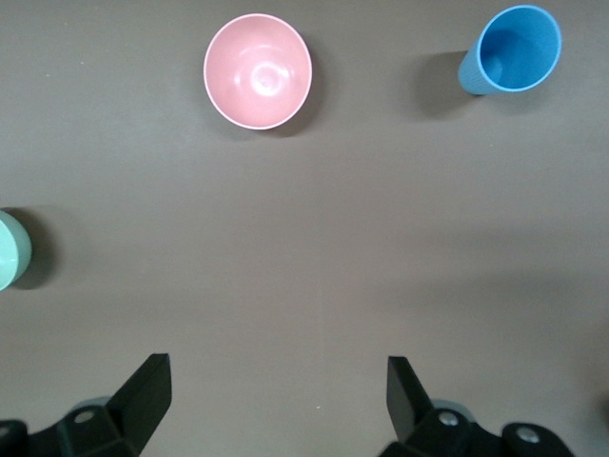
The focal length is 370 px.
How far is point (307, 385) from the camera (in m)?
0.587
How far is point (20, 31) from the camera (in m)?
0.517
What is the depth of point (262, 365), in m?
0.587
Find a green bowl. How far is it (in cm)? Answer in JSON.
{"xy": [15, 245], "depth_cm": 53.3}
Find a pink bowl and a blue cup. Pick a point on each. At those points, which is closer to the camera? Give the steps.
Pink bowl: at (257, 67), depth: about 48.9 cm
Blue cup: at (515, 54), depth: about 43.9 cm
Compare the depths: 43.9 < 48.9
Answer: blue cup
